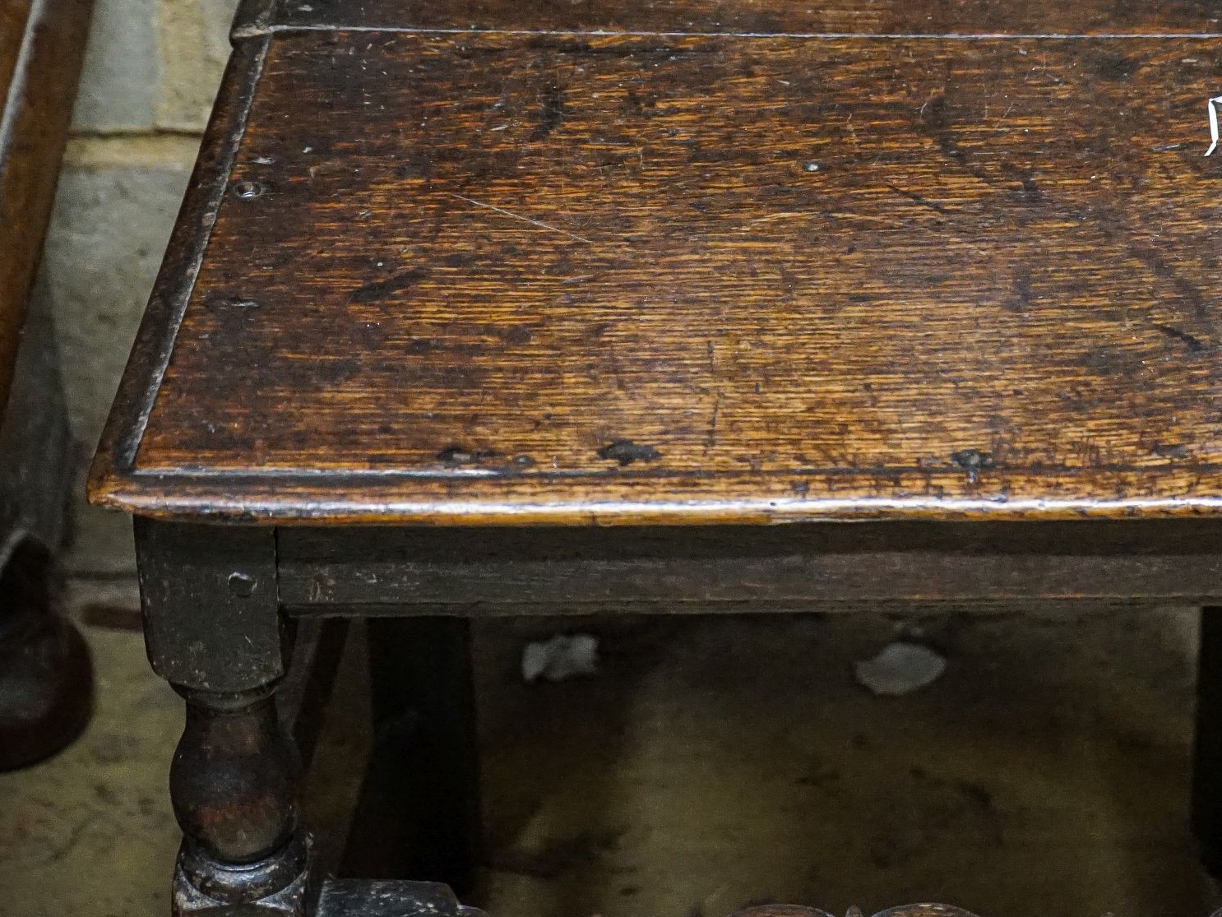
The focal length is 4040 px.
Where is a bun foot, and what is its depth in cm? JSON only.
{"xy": [22, 676], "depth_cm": 161.1}
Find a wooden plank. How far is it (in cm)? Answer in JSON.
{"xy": [856, 291], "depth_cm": 115.4}
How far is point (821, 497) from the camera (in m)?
1.088
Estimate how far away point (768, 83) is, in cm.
124.8
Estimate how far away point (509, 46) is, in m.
1.267
